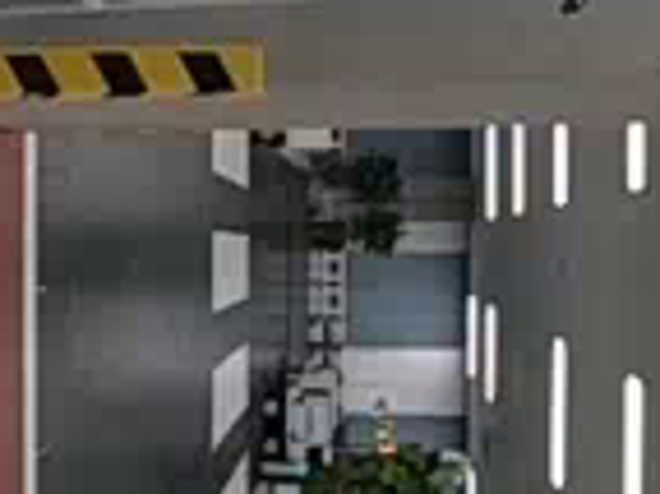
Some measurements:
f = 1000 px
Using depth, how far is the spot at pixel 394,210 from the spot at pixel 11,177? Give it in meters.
7.18 m.

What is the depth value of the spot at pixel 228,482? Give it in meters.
7.30 m.

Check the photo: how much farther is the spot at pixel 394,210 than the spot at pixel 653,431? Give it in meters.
3.77 m.

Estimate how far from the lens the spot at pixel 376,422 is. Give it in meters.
9.92 m.

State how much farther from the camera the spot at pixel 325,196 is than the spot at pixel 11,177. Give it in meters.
7.03 m.

